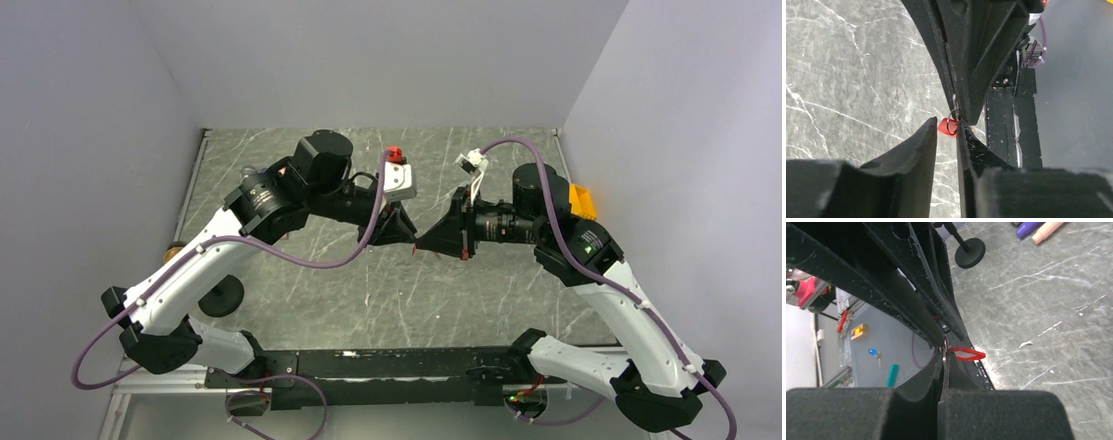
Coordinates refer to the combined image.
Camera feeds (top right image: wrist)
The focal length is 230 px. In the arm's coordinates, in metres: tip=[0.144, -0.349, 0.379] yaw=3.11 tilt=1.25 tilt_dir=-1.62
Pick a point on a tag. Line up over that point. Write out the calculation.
Tag: at (947, 126)
Going straight down, the gripper lands at: (945, 165)
Offset right in the image: about 0.000 m
Offset up in the image: about 0.002 m
Image right, in the arm's axes = (cos(yaw), sin(yaw)) = (cos(3.11), sin(3.11)) = (-1.000, 0.032)
Image up, in the arm's axes = (-sin(yaw), cos(yaw)) = (-0.032, -1.000)
Move = offset right * image right + offset up * image up = 0.000 * (-1.000, 0.032) + 0.002 * (-0.032, -1.000) = (0.000, -0.002) m
Target = tip + move = (0.144, -0.349) + (0.000, -0.002) = (0.144, -0.351) m
Distance to move = sqrt(0.000^2 + (-0.002)^2) = 0.002 m
Lined up before moving (within 0.02 m)? 0.002 < 0.02, so yes
